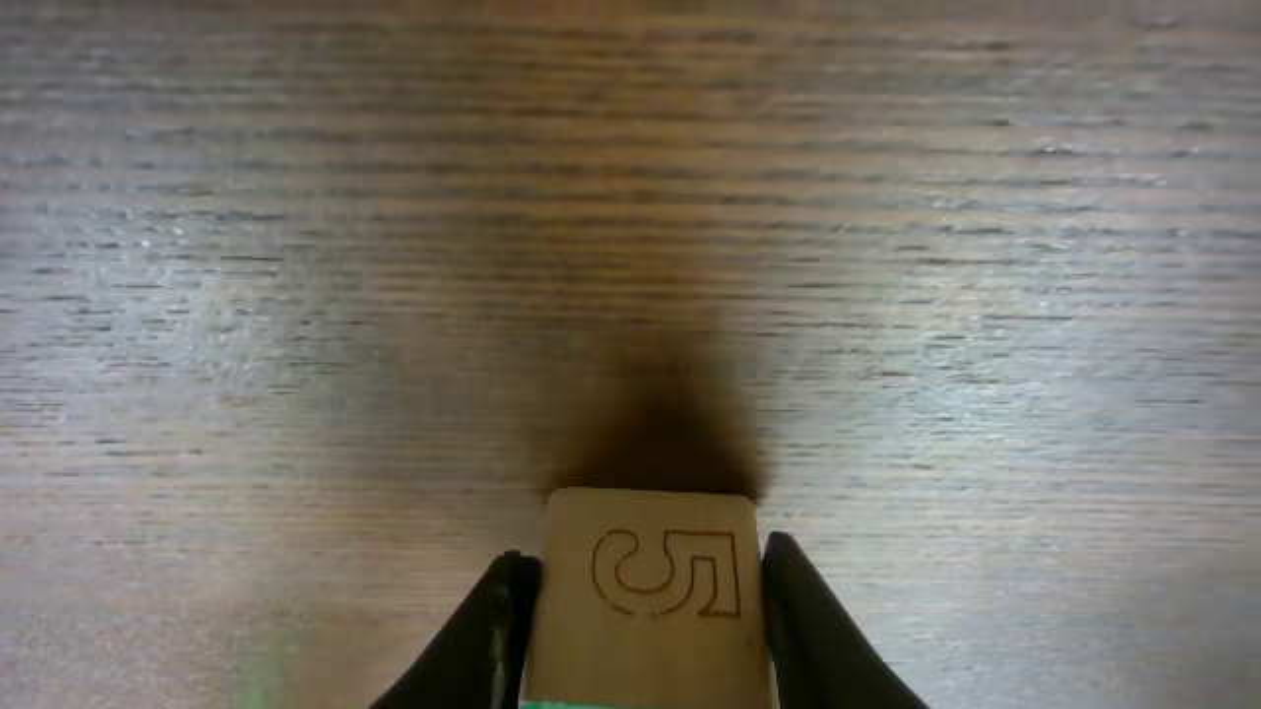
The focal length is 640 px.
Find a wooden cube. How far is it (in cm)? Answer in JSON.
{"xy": [651, 637], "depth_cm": 7.7}
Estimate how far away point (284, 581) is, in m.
0.11
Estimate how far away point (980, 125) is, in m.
0.06
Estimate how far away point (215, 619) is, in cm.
12.2
